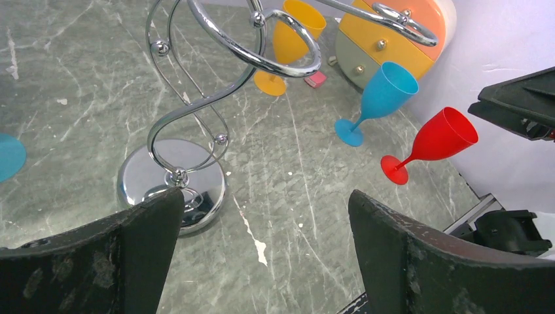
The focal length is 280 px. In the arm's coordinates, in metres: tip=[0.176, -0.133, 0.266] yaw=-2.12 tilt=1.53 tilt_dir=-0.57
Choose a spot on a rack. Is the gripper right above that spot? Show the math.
Rack: pixel (151, 173)
Spot straight below the gripper: (184, 288)
Gap right in the image ≈ -0.074 m
Gap up in the image ≈ 0.133 m
Image right, in the arm's axes = (cos(yaw), sin(yaw)) = (cos(-2.12), sin(-2.12)) = (-0.522, -0.853)
Image up, in the arm's axes = (-sin(yaw), cos(yaw)) = (0.853, -0.522)
Move = gap right × image right + gap up × image up = -0.074 × (-0.522, -0.853) + 0.133 × (0.853, -0.522) = (0.152, -0.006) m
Goal = tip + move = (0.176, -0.133) + (0.152, -0.006) = (0.328, -0.139) m
Length of the move = √(0.152² + (-0.006)²) = 0.152 m
Lined up (within 0.02 m)? 0.152 ≥ 0.02, so no
